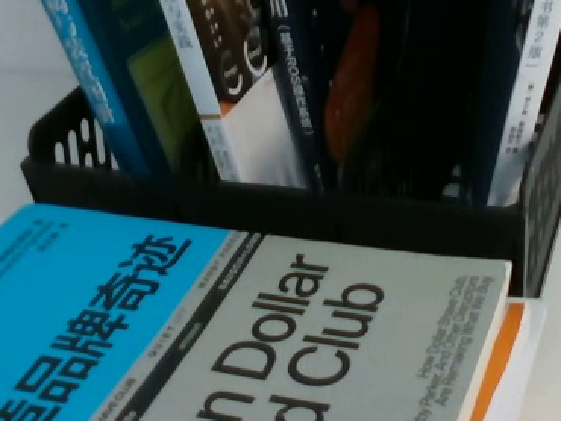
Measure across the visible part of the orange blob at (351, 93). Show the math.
Real size ≈ 9.4 cm
Edge pixels: (336, 162), (372, 5)
Size in pixels = √((372 - 336)² + (162 - 5)²) = 161 px
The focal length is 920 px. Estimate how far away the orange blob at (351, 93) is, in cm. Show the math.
Depth = focal length · real size / size in pixels = 920 · 9.4 / 161 = 53.7 cm
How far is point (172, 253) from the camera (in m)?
0.401
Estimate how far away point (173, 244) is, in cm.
40.6
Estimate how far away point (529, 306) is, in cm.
39.6
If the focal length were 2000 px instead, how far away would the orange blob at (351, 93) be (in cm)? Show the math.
Depth = focal length · real size / size in pixels = 2000 · 9.4 / 161 = 116.8 cm
